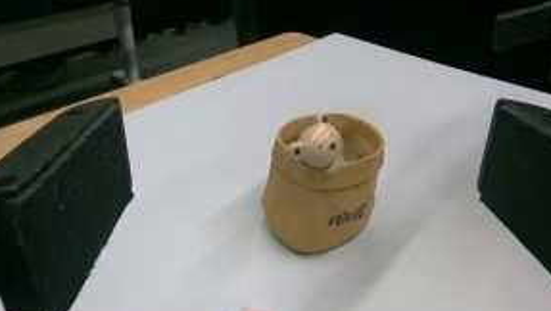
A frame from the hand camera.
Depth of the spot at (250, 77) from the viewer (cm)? 55.8
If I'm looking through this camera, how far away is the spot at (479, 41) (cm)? 96.0
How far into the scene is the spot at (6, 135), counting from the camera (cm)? 45.1
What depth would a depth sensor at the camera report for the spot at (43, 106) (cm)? 177.4
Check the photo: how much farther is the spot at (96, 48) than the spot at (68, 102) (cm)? 47.6
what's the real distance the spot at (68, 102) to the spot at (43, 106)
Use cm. 10.0
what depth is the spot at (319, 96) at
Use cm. 51.8
